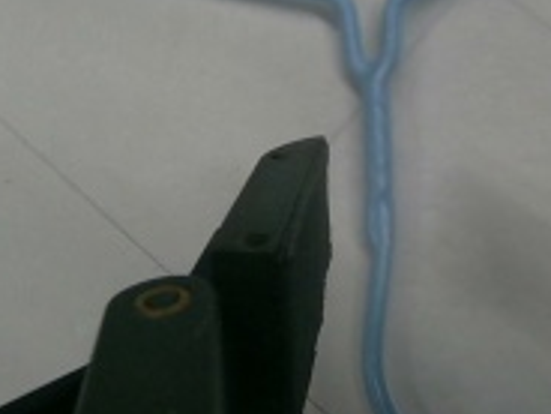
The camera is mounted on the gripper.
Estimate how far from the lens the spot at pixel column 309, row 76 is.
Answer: It's about 14.1 cm away.
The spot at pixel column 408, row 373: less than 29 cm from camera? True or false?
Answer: true
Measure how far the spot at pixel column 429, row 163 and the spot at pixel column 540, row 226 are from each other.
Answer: About 2.6 cm, straight-line.
